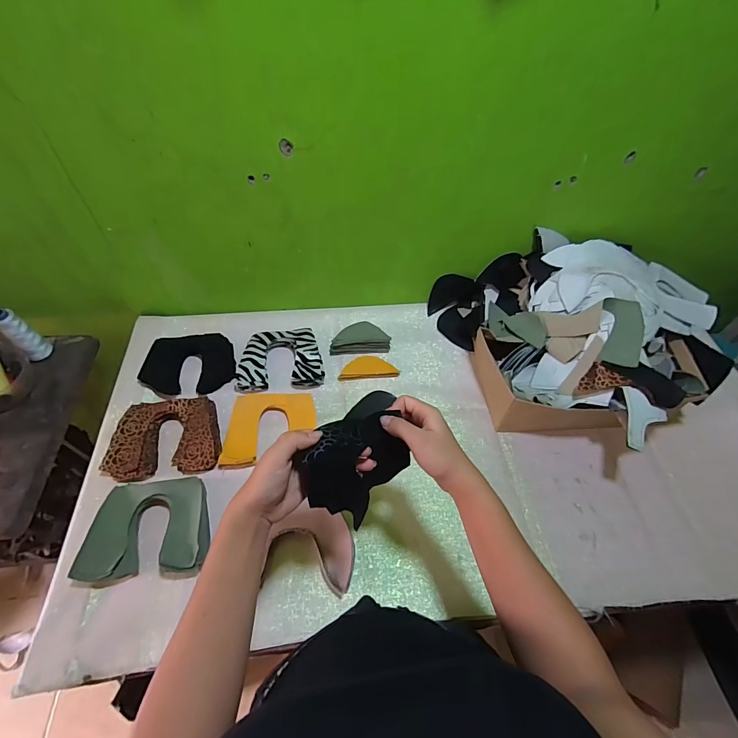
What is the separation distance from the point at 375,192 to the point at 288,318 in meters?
0.324

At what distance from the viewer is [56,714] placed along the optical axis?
100.8 centimetres

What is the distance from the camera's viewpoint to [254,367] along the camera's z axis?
717mm

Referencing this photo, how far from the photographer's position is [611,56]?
53.4 centimetres

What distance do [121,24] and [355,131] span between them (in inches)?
11.84

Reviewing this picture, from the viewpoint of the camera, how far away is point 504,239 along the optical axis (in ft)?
2.471

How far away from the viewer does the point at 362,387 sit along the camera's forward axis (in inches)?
28.68

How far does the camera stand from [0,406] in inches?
26.12

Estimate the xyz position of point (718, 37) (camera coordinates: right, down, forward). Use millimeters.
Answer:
(478, -453, 525)

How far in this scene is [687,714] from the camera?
107.7 centimetres

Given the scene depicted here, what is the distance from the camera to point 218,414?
69.3 cm

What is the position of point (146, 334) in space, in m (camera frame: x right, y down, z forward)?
(-0.437, -0.067, 0.755)

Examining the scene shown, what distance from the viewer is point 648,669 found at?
104.1 centimetres

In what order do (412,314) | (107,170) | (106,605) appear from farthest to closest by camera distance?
1. (412,314)
2. (107,170)
3. (106,605)

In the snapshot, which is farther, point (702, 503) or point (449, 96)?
point (702, 503)

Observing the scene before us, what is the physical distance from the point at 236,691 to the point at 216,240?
64.5cm

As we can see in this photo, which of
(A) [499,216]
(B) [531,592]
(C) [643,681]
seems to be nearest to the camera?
(B) [531,592]

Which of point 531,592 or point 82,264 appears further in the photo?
point 82,264

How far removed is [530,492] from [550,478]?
0.042 m

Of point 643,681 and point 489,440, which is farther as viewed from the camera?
point 643,681

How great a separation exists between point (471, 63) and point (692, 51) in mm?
312

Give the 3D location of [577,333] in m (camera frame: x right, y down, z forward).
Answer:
(0.355, -0.061, 0.653)

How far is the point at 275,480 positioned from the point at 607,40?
2.299 feet
